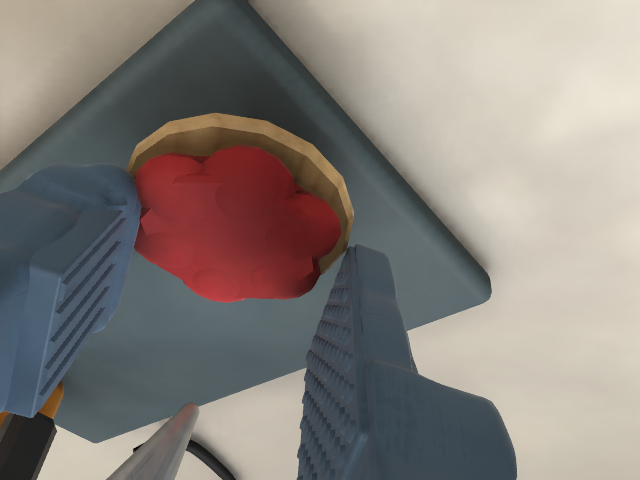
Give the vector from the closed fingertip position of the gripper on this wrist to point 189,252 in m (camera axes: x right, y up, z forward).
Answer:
(-0.029, 0.012, -0.012)

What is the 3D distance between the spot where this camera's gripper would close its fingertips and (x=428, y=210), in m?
0.04

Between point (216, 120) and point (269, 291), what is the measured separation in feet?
0.14

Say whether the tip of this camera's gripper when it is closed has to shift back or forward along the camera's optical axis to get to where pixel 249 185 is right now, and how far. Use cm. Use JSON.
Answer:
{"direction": "back", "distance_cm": 2.8}

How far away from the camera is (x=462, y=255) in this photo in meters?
0.18

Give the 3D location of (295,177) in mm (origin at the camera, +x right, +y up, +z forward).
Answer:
(-5, 13, 124)

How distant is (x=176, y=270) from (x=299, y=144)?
42 mm

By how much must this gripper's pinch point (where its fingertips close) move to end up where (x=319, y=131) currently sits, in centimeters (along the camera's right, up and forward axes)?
(-0.1, 4.0, 0.1)

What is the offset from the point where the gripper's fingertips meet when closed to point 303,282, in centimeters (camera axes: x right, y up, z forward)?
(-0.5, 0.5, -0.8)

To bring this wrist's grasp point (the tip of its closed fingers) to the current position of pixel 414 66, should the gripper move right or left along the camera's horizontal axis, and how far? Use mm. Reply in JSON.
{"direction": "right", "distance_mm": 21}

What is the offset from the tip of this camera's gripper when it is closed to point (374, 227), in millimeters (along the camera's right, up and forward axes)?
(14, 18, 22)

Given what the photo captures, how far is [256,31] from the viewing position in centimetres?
13.1

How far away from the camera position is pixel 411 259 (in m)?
0.17

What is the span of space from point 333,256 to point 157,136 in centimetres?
4.7

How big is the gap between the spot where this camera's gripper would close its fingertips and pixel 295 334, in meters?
0.07

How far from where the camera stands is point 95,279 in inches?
4.31

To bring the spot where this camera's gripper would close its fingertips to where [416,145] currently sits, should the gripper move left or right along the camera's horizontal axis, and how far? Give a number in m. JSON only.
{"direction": "right", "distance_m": 0.024}

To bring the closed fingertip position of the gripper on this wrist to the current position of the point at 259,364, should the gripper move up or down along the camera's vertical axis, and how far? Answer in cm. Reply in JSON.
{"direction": "down", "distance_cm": 3.1}

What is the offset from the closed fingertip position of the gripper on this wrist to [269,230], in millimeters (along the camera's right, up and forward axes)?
(-11, 16, -20)

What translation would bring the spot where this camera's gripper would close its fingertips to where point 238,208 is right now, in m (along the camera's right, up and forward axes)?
(-0.017, 0.021, -0.024)
